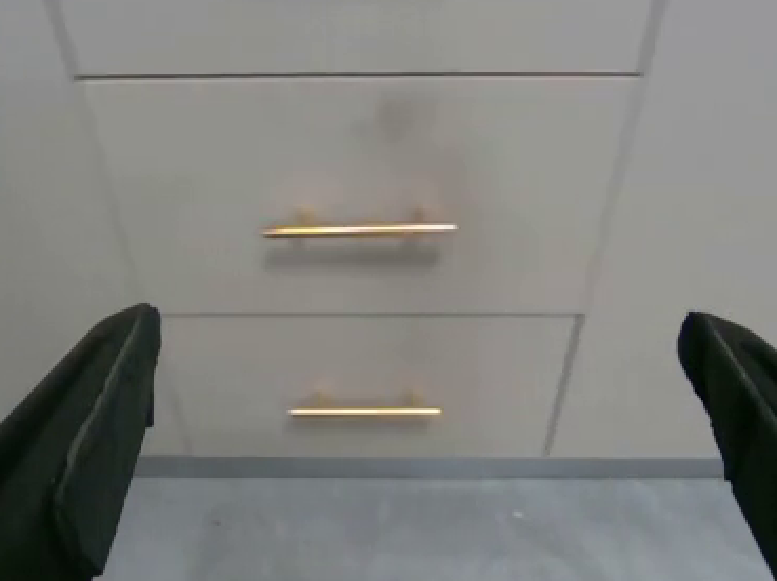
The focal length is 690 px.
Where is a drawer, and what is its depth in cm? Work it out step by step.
Position in the image: (169, 19)
Edge pixels: (64, 22), (645, 22)
Size in the image = 645 − 64 = 581 px
Physical size ≈ 38.9 cm
Depth = focal length × physical size ÷ size in the image = 690 × 38.9 ÷ 581 = 46.2 cm
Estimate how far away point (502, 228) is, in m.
0.570
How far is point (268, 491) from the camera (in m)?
0.845
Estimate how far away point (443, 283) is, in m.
0.613
